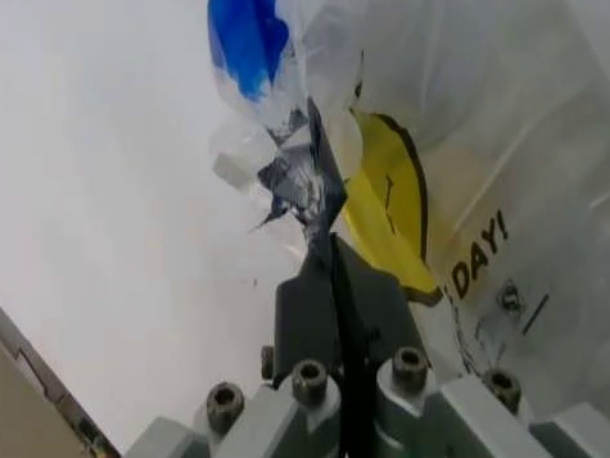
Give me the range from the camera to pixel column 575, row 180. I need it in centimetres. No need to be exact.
I'd say 34 cm.
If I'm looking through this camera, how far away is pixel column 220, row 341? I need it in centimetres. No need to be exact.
60 cm or so.
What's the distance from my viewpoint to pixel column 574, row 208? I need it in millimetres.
Depth: 343 mm.
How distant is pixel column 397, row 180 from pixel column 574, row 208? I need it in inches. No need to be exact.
I get 5 in.
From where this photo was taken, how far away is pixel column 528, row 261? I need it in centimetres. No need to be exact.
Somewhere near 37 cm.
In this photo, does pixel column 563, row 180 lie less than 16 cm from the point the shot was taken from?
Nope.
